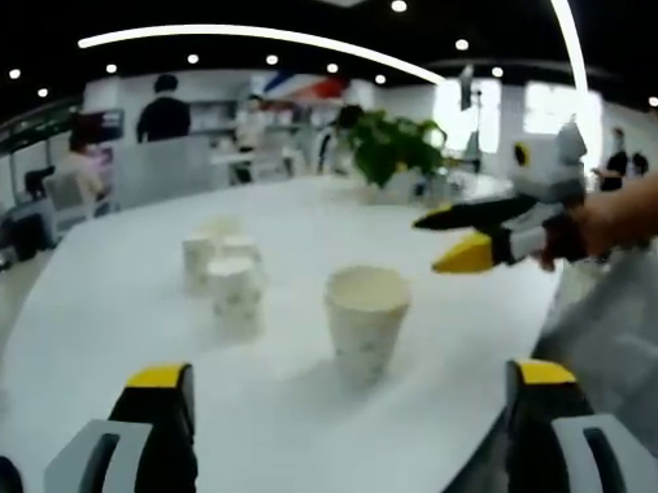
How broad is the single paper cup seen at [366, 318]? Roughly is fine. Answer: Approx. 6 centimeters.
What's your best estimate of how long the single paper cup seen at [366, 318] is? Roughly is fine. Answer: Approx. 9 centimeters.
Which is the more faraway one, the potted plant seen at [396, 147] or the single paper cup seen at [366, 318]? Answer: The potted plant.
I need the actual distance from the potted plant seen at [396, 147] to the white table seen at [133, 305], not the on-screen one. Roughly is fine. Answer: Approx. 76 centimeters.
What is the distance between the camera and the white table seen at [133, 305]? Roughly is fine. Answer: Approx. 32 centimeters.
